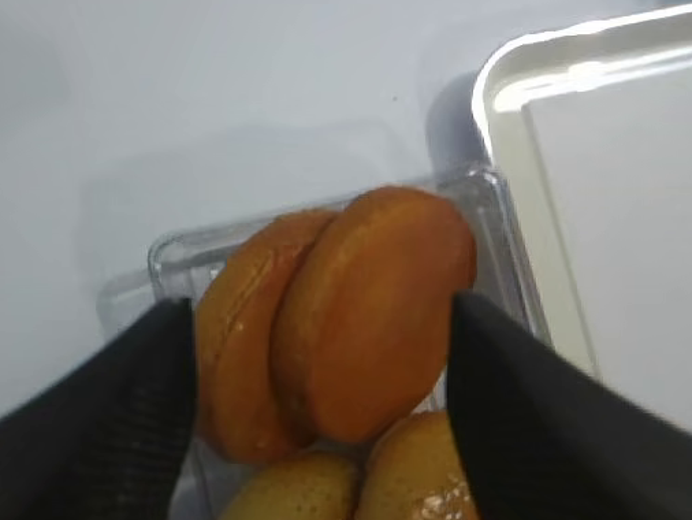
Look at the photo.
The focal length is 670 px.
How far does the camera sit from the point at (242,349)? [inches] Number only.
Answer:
8.3
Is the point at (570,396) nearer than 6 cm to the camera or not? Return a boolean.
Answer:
False
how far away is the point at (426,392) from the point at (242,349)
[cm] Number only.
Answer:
9.0
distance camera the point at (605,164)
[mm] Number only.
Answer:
303
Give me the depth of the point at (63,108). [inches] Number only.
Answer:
11.1
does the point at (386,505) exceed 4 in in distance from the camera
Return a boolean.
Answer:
True
